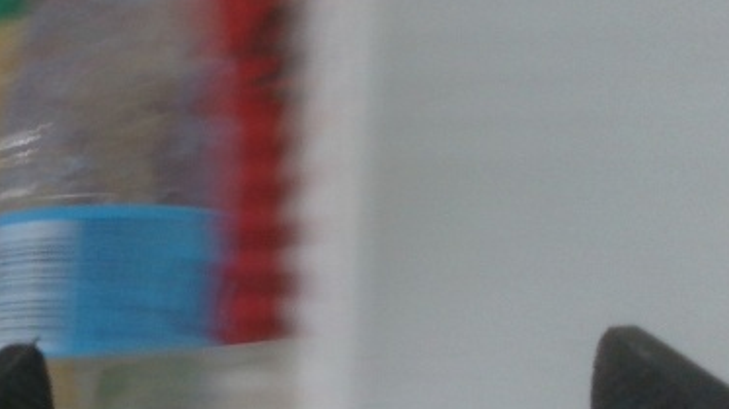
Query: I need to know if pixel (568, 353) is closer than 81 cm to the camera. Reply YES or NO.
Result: YES.
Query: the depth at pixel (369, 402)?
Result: 35.1 cm.
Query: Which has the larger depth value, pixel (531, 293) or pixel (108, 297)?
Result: Pixel (531, 293).
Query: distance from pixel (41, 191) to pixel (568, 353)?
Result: 21.7 cm.
